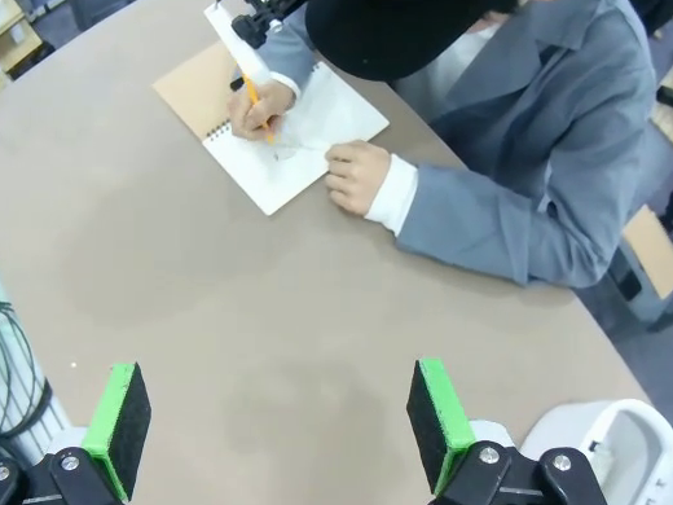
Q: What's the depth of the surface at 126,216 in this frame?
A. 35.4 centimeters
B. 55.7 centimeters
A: B
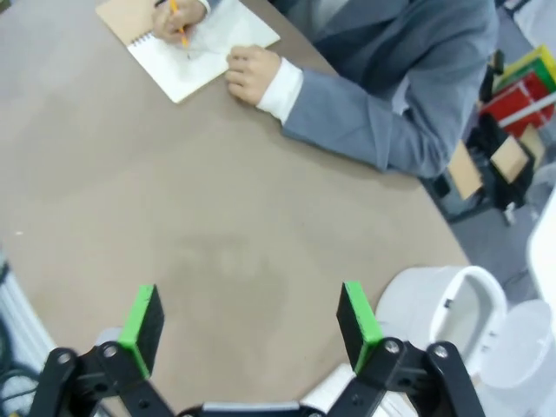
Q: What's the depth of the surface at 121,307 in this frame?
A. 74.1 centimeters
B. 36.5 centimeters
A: B
